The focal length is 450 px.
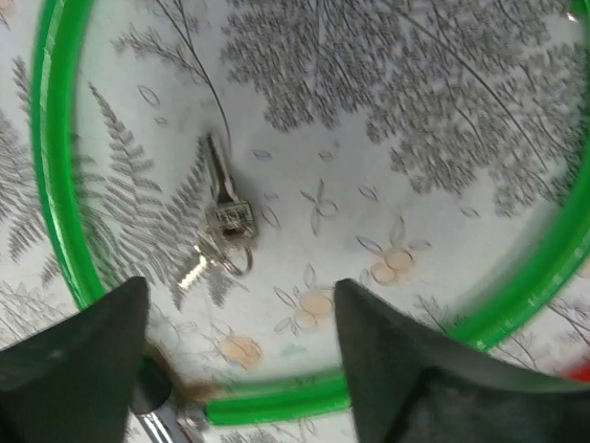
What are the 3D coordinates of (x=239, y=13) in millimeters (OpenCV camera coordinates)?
(-17, -63, 136)

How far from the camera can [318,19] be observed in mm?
135

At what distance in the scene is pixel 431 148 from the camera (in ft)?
0.483

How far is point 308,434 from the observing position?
215 millimetres

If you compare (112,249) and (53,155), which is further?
(112,249)

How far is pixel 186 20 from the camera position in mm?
139

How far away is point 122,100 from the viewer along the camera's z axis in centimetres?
15.3

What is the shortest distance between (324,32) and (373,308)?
0.265ft

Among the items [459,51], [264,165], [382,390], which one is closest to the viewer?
[382,390]

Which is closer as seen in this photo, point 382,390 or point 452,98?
point 382,390

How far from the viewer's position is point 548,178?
0.481 feet

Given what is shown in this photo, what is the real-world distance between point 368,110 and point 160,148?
0.073 metres

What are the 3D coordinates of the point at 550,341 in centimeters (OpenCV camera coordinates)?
(9.2, 4.4, 17.3)

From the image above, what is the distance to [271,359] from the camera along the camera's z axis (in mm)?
197

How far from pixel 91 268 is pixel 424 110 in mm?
138

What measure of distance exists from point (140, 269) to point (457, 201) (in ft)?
0.409

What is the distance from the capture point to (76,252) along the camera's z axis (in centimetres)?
17.1

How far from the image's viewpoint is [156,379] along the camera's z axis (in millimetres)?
199

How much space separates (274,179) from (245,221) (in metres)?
0.020

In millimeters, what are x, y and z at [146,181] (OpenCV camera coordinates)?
(-56, -15, 166)

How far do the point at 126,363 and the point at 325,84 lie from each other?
0.100m

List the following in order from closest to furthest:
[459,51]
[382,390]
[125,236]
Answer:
[382,390] → [459,51] → [125,236]
